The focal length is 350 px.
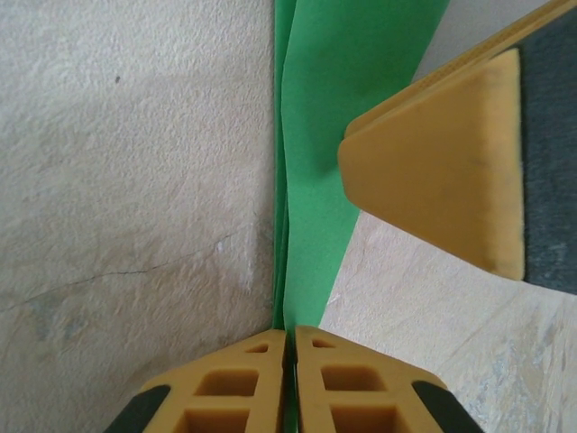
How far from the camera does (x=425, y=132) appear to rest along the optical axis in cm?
6.0

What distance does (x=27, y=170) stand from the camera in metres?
0.064

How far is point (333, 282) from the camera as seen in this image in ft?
0.335

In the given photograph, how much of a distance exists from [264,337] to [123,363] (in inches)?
1.23

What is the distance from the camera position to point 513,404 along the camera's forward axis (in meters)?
0.167

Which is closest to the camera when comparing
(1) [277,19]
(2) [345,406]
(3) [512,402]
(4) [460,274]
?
(2) [345,406]

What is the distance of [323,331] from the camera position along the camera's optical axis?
86 millimetres

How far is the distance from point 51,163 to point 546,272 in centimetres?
8.9

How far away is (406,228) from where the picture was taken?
0.232 ft

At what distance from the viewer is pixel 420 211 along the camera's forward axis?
0.067m

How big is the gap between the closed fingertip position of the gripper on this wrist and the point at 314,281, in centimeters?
1.8

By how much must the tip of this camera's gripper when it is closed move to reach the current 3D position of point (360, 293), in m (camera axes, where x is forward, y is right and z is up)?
(0.016, 0.023, 0.010)

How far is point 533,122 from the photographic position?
0.049 metres

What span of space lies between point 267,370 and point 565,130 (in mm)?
64

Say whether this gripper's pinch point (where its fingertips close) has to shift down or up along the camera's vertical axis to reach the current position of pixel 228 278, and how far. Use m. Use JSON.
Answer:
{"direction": "up", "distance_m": 0.019}

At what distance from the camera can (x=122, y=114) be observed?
0.234 feet

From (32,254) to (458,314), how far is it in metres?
0.140

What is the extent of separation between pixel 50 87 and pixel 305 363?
7.2cm

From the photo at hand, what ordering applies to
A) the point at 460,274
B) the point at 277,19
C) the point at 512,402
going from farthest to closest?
the point at 512,402 → the point at 460,274 → the point at 277,19

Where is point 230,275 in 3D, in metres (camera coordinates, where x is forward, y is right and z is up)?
(0.086, -0.013, -0.015)

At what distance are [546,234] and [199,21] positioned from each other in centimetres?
7.9

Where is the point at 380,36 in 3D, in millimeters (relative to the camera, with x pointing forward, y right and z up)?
(102, 28, 52)

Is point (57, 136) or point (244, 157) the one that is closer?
point (57, 136)

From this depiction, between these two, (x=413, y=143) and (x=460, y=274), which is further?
(x=460, y=274)

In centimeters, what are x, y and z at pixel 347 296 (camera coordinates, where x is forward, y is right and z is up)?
(10.7, 1.9, -2.5)

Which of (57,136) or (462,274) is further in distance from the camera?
(462,274)

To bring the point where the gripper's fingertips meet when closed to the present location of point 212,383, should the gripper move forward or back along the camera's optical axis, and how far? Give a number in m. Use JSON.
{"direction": "back", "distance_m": 0.022}
